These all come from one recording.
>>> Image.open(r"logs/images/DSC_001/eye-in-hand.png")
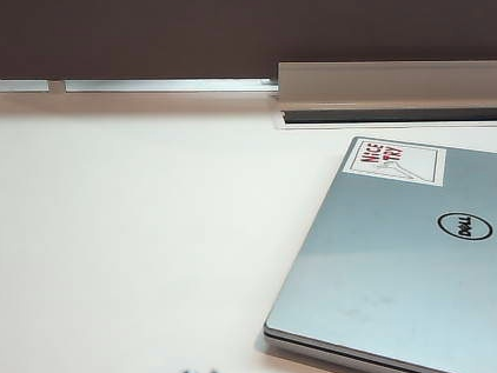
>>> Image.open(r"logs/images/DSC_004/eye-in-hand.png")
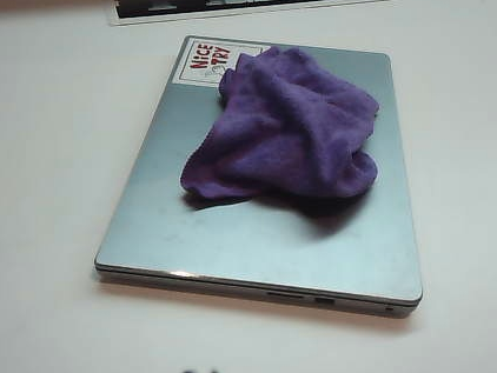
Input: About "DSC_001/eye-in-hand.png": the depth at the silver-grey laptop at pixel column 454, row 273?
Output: ~36.9 cm
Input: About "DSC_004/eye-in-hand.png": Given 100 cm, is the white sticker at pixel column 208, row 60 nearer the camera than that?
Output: Yep
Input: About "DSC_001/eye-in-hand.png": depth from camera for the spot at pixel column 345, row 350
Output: ~30.4 cm
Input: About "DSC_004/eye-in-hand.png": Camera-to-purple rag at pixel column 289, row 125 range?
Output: ~42.1 cm
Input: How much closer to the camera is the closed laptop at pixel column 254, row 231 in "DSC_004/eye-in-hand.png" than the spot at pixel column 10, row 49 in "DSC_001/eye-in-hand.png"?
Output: 37.4 cm
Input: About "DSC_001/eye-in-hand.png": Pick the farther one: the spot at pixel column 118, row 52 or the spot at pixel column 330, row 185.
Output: The spot at pixel column 118, row 52
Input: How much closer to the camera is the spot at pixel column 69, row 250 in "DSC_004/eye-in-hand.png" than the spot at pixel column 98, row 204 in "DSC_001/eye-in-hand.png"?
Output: 9.1 cm
